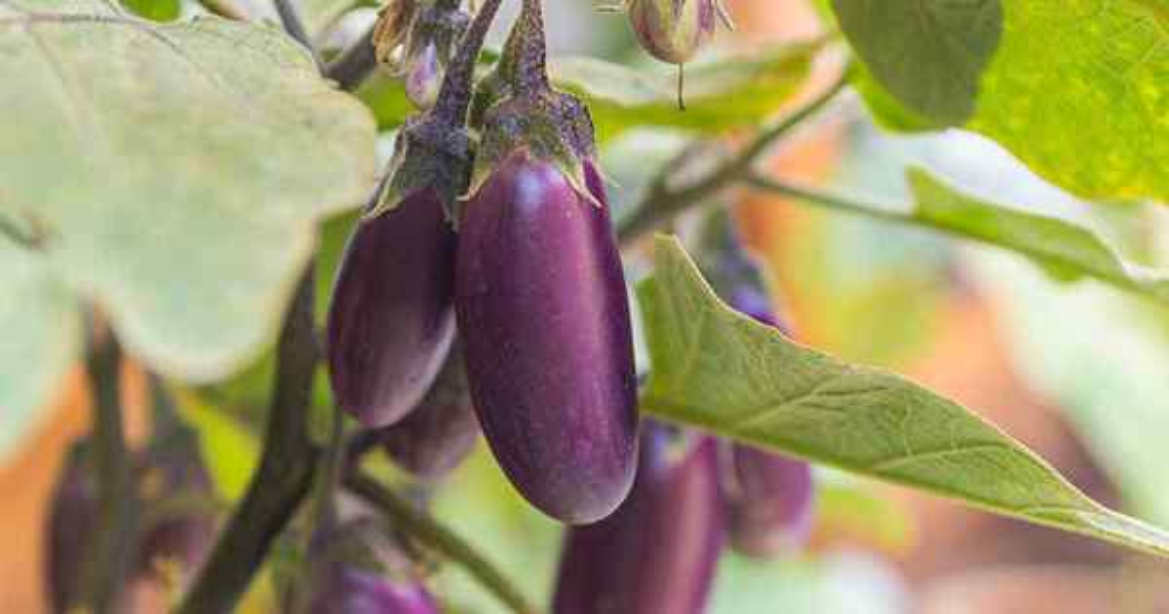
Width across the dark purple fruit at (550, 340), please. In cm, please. 4.0 cm
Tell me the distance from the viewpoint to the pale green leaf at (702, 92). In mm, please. 875 mm
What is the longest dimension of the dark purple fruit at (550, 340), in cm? 9.3 cm
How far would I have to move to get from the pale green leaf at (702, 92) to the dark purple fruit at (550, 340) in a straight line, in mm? 239 mm
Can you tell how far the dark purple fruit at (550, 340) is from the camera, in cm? 65.3 cm
